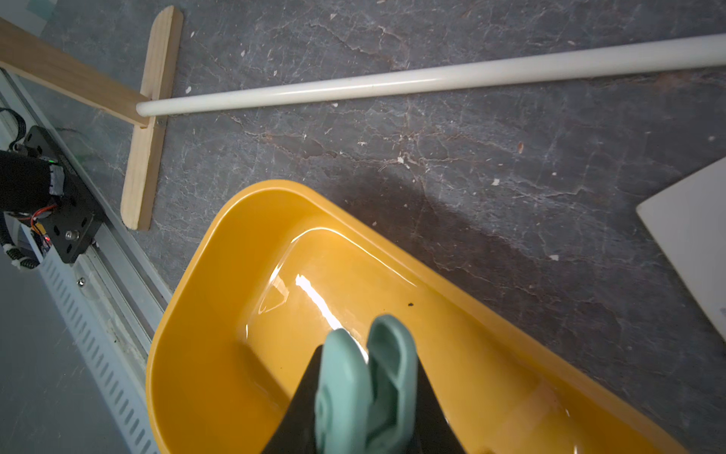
1. Do you need to move left to be aligned with the yellow plastic tray at (291,273)? Reply YES or NO.
YES
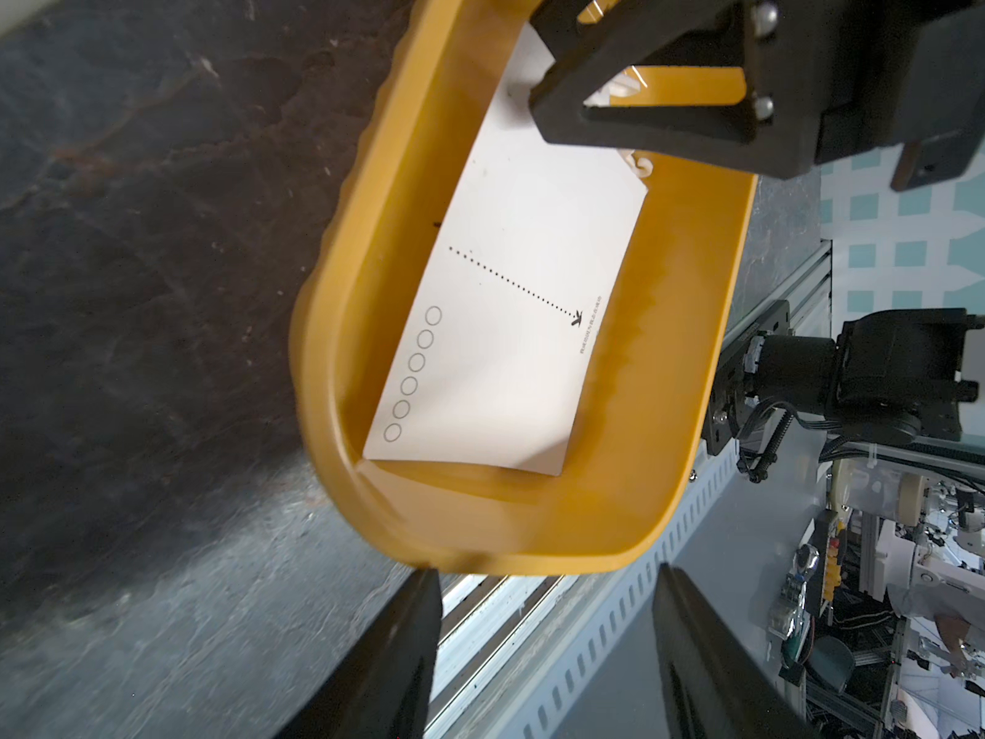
2. Do you need to move left to be aligned with the yellow tray at (588,504)? Reply YES or NO.
NO
